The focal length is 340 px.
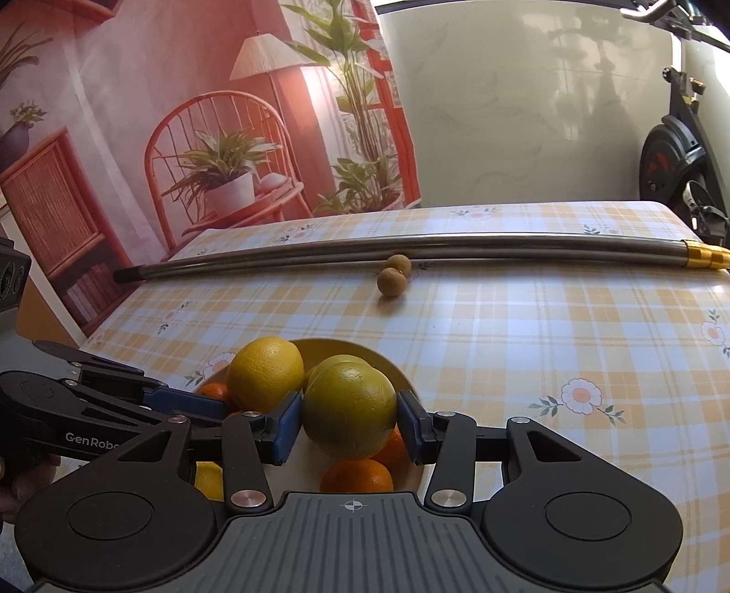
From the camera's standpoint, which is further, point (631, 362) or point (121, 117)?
point (121, 117)

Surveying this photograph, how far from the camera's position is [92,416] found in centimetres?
11.0

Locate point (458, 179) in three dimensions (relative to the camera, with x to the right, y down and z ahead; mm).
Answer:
(445, -576, 1270)

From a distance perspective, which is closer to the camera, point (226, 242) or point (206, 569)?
point (206, 569)

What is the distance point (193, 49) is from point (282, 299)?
737mm

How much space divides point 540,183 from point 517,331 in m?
1.246

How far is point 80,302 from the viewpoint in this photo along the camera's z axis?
628mm

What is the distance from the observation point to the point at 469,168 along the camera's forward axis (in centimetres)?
122.5

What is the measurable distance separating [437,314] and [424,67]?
120.9 centimetres

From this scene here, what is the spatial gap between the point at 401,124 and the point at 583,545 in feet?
4.161

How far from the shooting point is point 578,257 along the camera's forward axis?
281mm

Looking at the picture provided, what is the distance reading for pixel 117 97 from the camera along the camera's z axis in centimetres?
51.3

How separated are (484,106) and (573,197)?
525mm

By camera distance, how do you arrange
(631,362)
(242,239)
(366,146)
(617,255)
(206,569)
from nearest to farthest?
(206,569)
(631,362)
(617,255)
(242,239)
(366,146)

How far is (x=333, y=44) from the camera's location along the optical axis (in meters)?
0.787

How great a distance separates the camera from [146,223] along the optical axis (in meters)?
0.689

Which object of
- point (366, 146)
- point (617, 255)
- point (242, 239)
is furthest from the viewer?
point (366, 146)

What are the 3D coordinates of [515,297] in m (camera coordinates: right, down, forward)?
(0.147, -0.020, 0.278)

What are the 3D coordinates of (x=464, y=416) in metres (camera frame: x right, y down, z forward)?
(0.033, 0.028, 0.093)

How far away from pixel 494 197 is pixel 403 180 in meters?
0.420

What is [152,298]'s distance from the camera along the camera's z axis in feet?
1.626

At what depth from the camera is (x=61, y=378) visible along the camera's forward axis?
12.4 cm

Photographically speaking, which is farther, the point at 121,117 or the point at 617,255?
the point at 121,117
